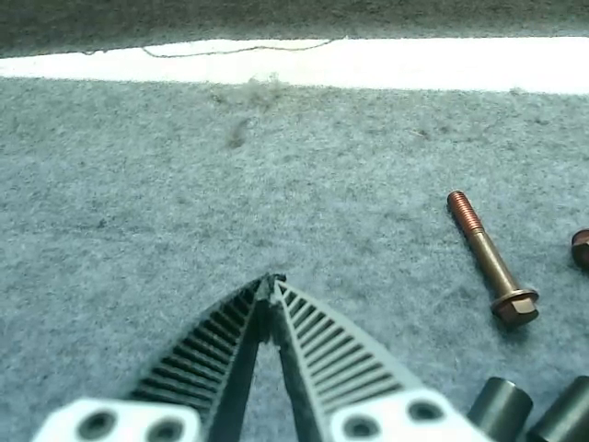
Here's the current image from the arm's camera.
<question>From the camera, how far is pixel (348, 194) (cm)?</question>
<answer>~24.0 centimeters.</answer>
<question>Is pixel (178, 109) more than 22 centimeters from where the picture was taken? True or false?</question>
<answer>True.</answer>
<question>How much farther from the viewer is pixel (159, 68) than pixel (139, 222) (cm)?</question>
<answer>~8.5 centimeters.</answer>
<question>How far are pixel (159, 68) and pixel (583, 52) from each other (cm)?</question>
<answer>~31.7 centimeters.</answer>
<question>What is the depth value of pixel (583, 52) (cm)?</question>
<answer>~30.1 centimeters.</answer>
<question>Find the distance between pixel (139, 222) and pixel (178, 109). Answer in cm.</question>
<answer>~9.8 centimeters.</answer>
<question>Pixel (167, 281) vs pixel (460, 87): is the first one farther from the camera? True or false?</question>
<answer>False.</answer>
<question>Let me check the distance from pixel (167, 281) to pixel (348, 194). Answer in cm.</question>
<answer>~11.0 centimeters.</answer>
